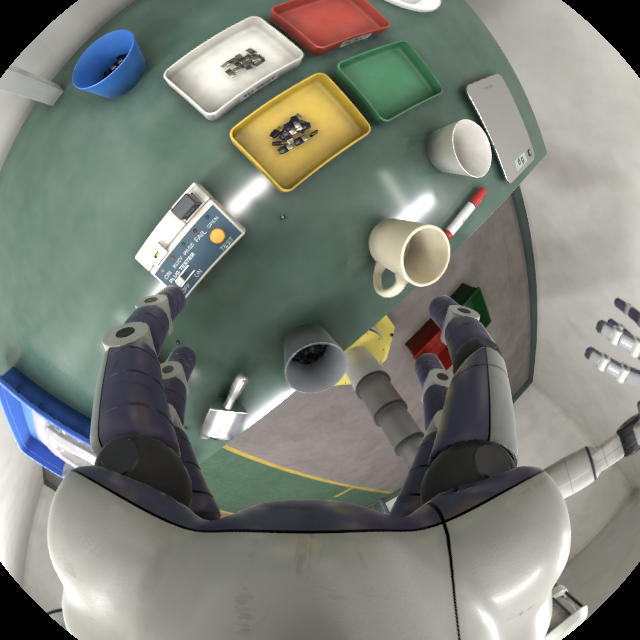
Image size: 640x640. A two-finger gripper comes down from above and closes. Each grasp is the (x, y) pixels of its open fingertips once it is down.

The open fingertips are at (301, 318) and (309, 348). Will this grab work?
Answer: Yes

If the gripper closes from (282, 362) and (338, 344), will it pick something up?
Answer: No

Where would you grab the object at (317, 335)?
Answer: [[276, 348], [333, 327]]

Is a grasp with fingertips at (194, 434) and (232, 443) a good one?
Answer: No

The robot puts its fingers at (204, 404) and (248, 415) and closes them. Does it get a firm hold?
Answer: Yes

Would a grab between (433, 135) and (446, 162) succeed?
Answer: No

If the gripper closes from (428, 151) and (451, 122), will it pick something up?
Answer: No

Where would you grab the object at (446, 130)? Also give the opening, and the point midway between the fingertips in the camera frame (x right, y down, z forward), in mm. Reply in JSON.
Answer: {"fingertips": [[436, 123], [451, 179]], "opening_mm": 90, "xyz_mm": [183, -247, 260]}

